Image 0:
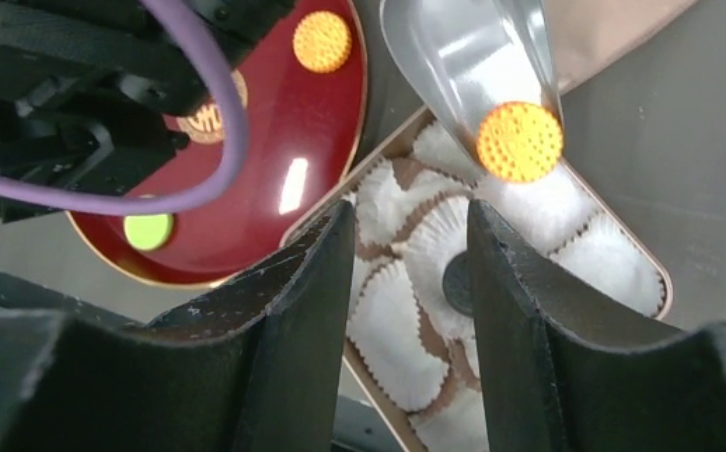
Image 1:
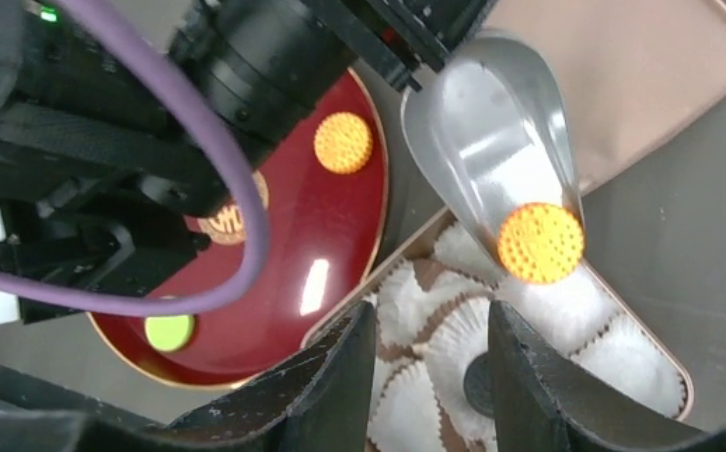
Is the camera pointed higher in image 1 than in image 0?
yes
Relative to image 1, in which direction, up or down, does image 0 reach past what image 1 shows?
down
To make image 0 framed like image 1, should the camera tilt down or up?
up
